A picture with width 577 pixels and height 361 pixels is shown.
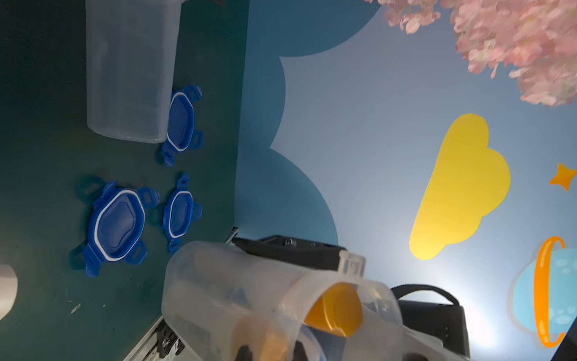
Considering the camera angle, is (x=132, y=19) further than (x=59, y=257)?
No

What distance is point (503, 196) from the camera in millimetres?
643

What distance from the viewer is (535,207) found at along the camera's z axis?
637 mm

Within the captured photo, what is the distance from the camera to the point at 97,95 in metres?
0.218

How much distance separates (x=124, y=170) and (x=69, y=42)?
12.9cm

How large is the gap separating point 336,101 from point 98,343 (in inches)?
24.47

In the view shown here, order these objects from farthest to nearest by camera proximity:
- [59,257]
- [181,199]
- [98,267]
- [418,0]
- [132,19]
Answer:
[181,199] → [418,0] → [98,267] → [59,257] → [132,19]

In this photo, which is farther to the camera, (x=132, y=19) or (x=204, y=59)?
(x=204, y=59)

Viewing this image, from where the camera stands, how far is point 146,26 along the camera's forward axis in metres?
0.217

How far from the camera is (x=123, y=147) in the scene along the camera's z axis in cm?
29.2

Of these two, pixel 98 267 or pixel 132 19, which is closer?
pixel 132 19

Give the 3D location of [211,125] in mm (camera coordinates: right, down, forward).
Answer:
(-156, -98, 515)

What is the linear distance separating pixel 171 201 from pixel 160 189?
0.101 ft

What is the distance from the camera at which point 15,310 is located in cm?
19.6

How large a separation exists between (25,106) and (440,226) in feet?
2.522

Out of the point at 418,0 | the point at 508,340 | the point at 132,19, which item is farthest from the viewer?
the point at 508,340

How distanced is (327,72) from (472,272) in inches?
23.04

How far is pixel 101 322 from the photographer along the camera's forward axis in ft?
0.968

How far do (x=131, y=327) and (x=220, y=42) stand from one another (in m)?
0.475

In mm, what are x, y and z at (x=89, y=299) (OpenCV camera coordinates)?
(-226, 125, 272)

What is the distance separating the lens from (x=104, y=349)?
30.5 cm

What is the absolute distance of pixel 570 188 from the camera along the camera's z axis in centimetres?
62.0

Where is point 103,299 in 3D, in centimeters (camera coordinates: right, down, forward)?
(-22.5, 13.5, 29.2)
